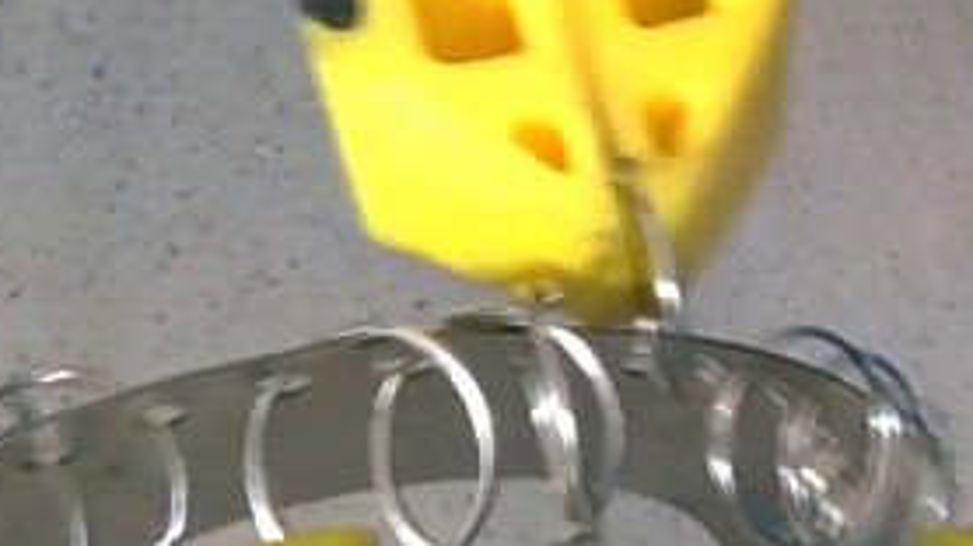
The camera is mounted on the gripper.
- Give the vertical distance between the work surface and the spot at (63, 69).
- 0.0cm
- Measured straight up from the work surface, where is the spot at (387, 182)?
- 22.5cm
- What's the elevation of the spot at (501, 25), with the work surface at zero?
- 24.0cm
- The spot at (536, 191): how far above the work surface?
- 23.8cm
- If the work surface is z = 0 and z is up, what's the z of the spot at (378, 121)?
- 23.3cm
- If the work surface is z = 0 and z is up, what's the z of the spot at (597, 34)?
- 24.6cm
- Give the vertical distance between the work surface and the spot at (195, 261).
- 0.0cm
